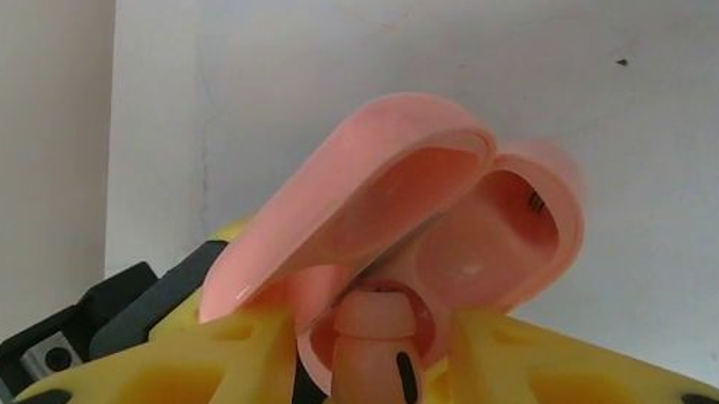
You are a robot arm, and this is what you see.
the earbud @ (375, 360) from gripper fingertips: 0.5 centimeters
